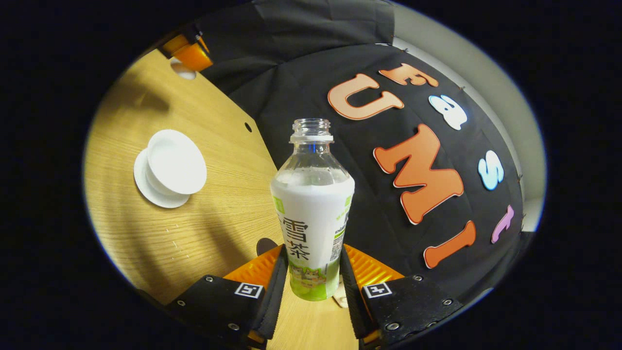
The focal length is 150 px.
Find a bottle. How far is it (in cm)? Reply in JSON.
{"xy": [312, 185], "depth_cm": 7.9}
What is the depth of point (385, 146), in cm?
51.9
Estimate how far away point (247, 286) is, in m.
0.063
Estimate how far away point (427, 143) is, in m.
0.476
